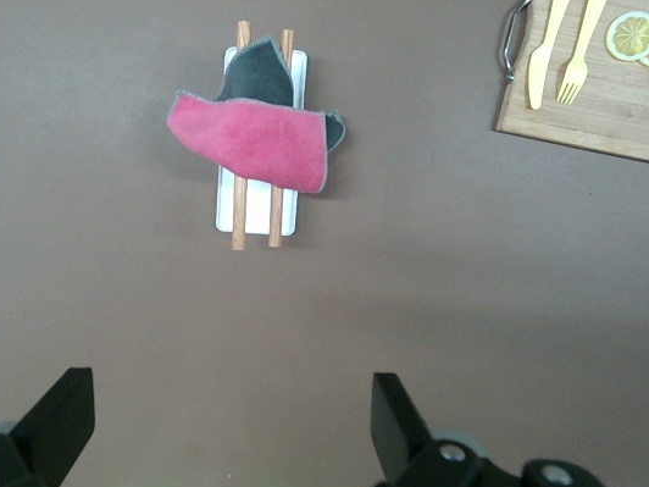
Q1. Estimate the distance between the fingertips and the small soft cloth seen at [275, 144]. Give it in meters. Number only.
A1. 0.366

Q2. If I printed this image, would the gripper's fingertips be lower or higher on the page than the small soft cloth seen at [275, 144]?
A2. lower

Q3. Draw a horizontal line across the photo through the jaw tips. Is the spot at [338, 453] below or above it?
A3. below

